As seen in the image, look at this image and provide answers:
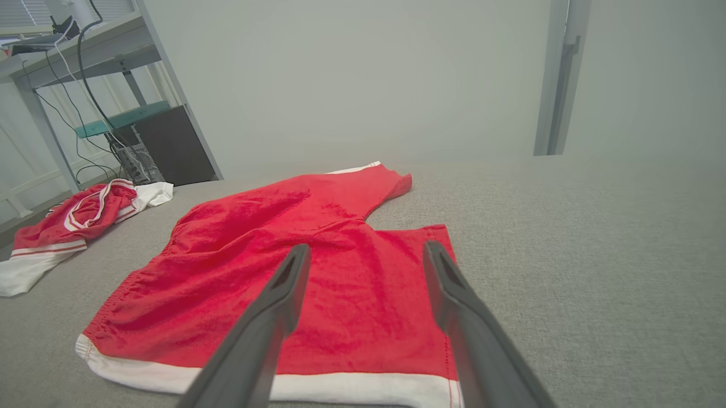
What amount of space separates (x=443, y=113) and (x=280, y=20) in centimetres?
43.6

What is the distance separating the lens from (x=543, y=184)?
1.071 ft

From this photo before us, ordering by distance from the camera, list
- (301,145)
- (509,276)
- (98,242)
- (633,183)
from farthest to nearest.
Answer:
(301,145), (98,242), (633,183), (509,276)

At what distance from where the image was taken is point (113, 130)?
1152 millimetres

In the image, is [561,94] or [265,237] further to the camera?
[561,94]

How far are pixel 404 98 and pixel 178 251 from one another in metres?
0.586

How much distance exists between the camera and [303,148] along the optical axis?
81.0 centimetres

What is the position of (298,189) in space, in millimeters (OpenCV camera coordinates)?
(-87, -51, 380)

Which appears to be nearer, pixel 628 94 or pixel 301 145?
pixel 628 94

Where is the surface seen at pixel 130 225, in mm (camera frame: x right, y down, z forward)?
(-374, -3, 445)

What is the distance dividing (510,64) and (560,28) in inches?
4.06

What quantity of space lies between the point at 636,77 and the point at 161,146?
1.828 meters

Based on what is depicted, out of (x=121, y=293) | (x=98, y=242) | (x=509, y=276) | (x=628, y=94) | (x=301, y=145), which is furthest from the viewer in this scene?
(x=301, y=145)

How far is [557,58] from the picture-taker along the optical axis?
55.4 cm

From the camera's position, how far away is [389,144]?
741 millimetres

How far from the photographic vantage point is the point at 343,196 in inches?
14.01

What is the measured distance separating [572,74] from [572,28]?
0.086 meters

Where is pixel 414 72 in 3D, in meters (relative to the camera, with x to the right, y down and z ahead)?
(0.118, -0.353, 0.634)

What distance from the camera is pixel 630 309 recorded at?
0.179 meters

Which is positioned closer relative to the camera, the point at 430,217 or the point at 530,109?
the point at 430,217

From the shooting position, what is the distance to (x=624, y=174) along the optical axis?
0.320 m

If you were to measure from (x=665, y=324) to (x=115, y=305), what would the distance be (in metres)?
0.399

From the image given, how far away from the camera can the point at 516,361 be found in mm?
61
